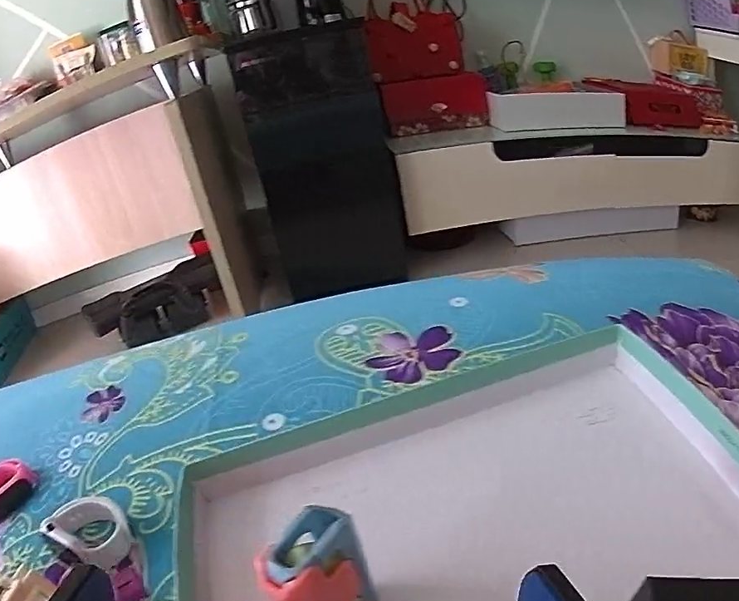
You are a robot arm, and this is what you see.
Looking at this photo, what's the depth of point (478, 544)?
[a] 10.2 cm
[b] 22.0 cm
b
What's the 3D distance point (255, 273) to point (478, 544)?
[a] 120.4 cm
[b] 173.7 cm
a
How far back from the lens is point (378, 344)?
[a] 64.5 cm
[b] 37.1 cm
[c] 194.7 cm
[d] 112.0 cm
b
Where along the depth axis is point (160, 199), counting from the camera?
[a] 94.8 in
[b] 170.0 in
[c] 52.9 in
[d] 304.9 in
c
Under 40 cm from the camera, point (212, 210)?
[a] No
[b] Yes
a
